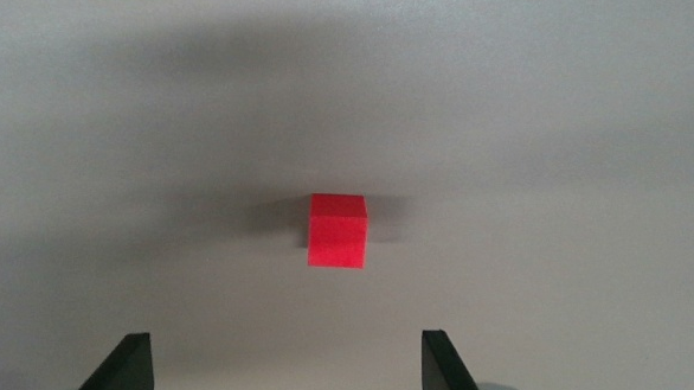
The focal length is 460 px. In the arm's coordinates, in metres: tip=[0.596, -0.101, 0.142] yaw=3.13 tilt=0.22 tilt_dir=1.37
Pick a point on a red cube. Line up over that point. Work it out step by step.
Red cube: at (336, 216)
Where the gripper would land: (307, 188)
Error right in the picture ≈ 0.019 m
Error up in the picture ≈ -0.006 m
Picture right, in the arm's axes = (cos(yaw), sin(yaw)) = (cos(3.13), sin(3.13)) = (-1.000, 0.012)
Picture up, in the arm's axes = (-sin(yaw), cos(yaw)) = (-0.012, -1.000)
Move = error right * picture right + error up * picture up = 0.019 * (-1.000, 0.012) + (-0.006) * (-0.012, -1.000) = (-0.019, 0.006) m
New position = tip + move = (0.596, -0.101) + (-0.019, 0.006) = (0.577, -0.095) m
Distance to move = sqrt((-0.019)^2 + 0.006^2) = 0.01992 m
Lined up to begin with (within 0.02 m)? 0.01992 < 0.02, so yes
